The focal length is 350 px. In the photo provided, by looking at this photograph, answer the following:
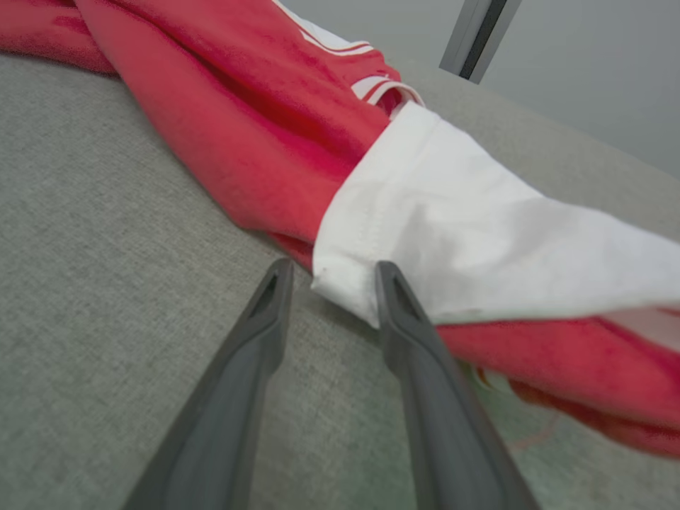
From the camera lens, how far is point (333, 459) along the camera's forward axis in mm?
88

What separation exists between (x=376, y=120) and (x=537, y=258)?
0.328 ft

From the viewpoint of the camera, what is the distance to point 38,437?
8.0 cm

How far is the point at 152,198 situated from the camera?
0.127m

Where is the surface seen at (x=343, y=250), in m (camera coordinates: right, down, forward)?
(0.001, -0.002, 0.112)

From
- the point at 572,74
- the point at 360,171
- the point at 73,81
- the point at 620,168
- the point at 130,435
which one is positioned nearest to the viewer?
the point at 130,435

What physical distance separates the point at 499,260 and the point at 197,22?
0.536 ft

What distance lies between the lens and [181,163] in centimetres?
14.0

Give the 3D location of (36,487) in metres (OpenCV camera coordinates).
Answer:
(-0.069, 0.053, 0.075)

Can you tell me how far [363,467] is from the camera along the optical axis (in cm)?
8.8

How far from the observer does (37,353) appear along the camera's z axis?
0.296 ft

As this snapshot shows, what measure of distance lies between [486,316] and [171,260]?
0.096 m

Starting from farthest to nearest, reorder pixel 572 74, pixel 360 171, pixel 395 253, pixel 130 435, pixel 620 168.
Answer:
1. pixel 572 74
2. pixel 620 168
3. pixel 360 171
4. pixel 395 253
5. pixel 130 435

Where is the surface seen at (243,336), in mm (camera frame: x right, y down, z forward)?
(-22, 19, 80)

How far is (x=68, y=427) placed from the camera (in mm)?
82

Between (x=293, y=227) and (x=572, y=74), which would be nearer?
(x=293, y=227)

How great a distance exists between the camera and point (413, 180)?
0.136 meters

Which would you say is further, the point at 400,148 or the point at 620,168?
the point at 620,168

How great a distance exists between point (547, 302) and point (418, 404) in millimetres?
40

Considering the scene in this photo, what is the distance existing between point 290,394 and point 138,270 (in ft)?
0.204

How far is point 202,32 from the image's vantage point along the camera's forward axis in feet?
0.493

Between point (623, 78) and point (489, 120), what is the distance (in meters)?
0.395

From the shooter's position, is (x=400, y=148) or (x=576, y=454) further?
(x=400, y=148)
